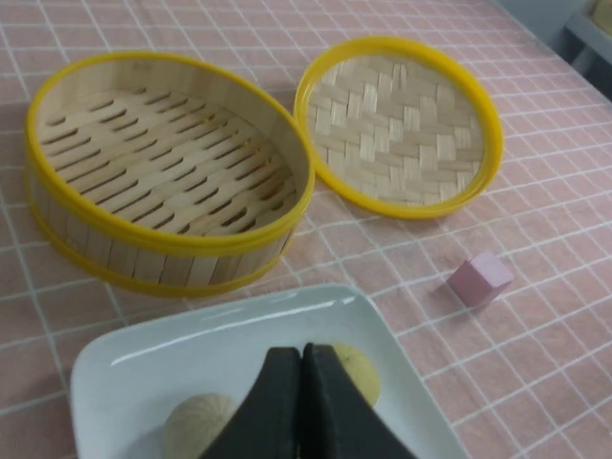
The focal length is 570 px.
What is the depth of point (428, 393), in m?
0.429
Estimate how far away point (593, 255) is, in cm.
63.8
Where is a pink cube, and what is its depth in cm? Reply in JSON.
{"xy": [481, 278], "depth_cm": 50.4}
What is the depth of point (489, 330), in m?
0.511
